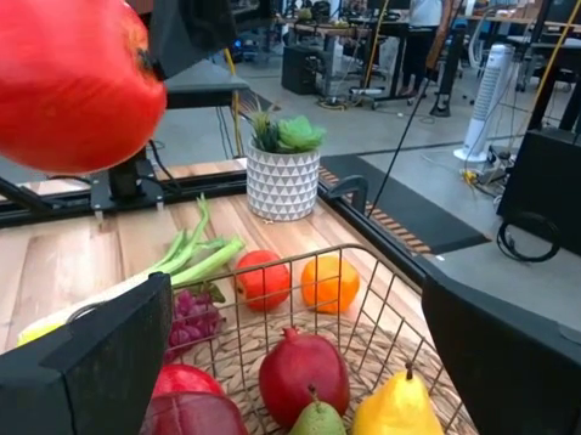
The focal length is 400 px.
- In image pixel coordinates, with x growing rightward, does the yellow pear near (404, 407) have a larger x value than the green pear near (315, 418)?
= yes
- On which side of the yellow pear near (404, 407), right or left as the camera sees it, should a brace go so it doesn't tip when the gripper pulls it sideways?
= left
